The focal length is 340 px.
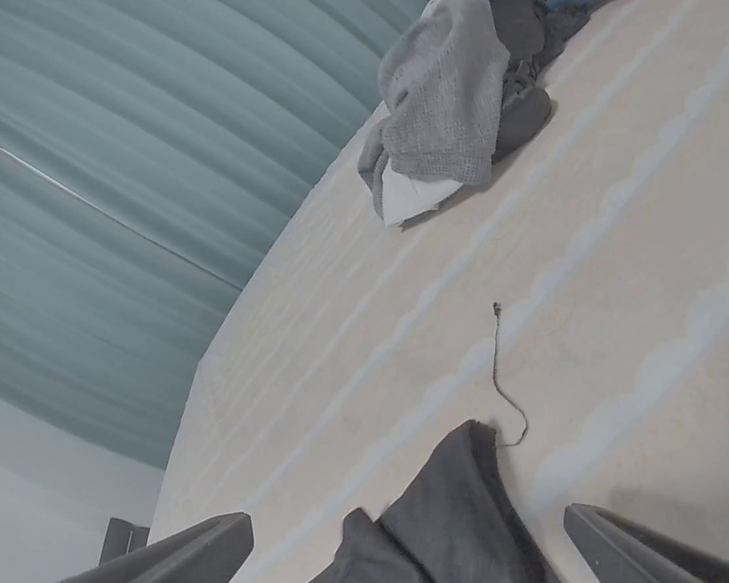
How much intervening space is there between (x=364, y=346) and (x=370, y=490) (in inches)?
4.85

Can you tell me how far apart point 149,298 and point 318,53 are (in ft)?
4.476

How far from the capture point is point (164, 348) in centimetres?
175.6

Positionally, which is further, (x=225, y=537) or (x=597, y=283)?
(x=597, y=283)

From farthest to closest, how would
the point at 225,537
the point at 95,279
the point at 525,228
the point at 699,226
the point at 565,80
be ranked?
the point at 95,279 → the point at 565,80 → the point at 525,228 → the point at 699,226 → the point at 225,537

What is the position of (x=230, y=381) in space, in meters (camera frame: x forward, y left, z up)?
(0.702, 0.292, -0.188)

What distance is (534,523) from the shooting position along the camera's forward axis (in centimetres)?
10.2

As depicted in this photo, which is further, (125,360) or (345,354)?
(125,360)

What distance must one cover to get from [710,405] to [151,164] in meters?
1.731

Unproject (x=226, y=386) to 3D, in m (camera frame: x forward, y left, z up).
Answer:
(0.716, 0.308, -0.202)

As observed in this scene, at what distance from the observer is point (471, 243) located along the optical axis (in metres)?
0.238

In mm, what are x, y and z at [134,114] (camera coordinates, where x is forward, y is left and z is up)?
(1225, 953, 752)

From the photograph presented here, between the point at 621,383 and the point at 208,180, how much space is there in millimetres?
1607

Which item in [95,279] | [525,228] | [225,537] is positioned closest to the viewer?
[225,537]

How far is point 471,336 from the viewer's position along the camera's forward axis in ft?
0.619

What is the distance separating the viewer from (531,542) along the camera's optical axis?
97mm

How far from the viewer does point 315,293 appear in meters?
0.483

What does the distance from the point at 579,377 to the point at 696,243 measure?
0.078m

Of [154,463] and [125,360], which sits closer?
[125,360]

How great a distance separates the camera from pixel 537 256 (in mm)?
179

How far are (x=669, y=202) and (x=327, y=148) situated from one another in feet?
4.806

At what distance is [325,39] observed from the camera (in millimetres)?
1245

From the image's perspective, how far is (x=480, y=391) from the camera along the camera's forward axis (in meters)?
0.162
